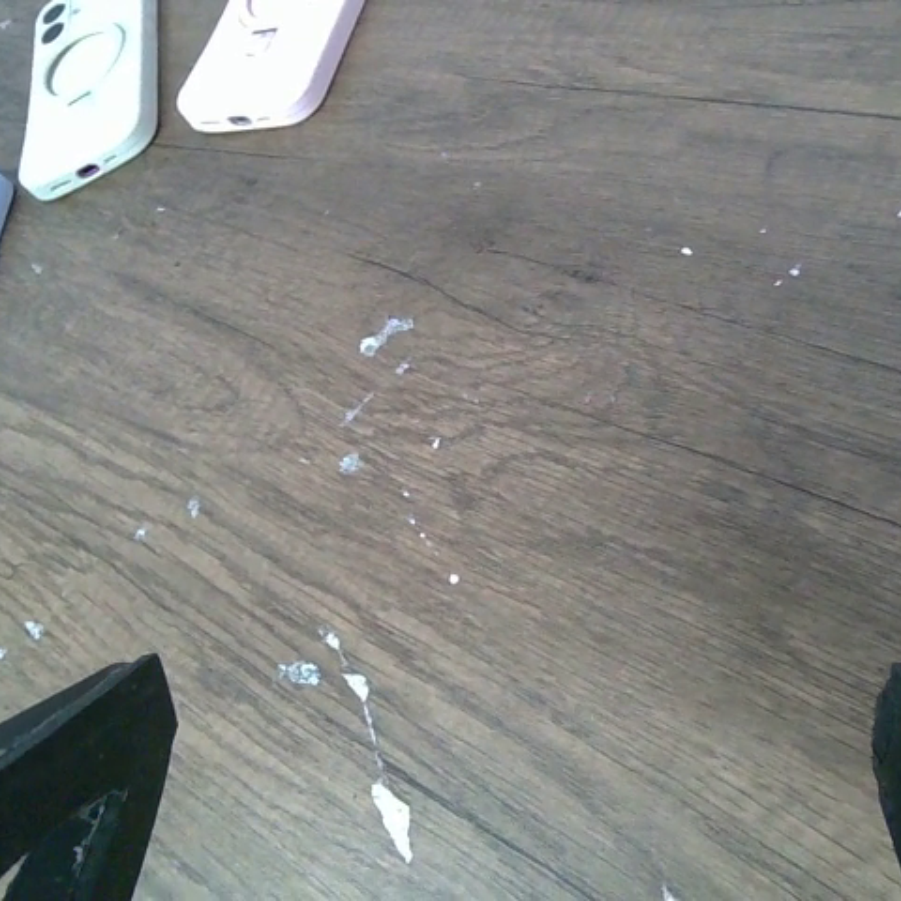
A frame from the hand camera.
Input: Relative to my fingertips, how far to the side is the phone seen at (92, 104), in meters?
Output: From here, 0.219 m left.
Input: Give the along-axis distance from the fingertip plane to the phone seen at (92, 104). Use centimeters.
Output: Close to 32.6 cm.
